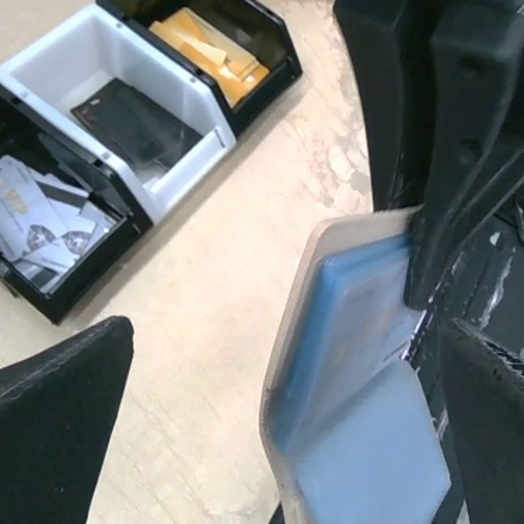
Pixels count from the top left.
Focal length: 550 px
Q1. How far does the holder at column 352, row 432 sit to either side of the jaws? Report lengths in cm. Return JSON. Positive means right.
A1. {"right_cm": 2.2}

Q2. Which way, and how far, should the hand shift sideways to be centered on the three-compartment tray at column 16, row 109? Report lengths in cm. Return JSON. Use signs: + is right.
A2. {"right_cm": -24.4}

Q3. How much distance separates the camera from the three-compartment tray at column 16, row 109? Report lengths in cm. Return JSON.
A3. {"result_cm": 45.7}

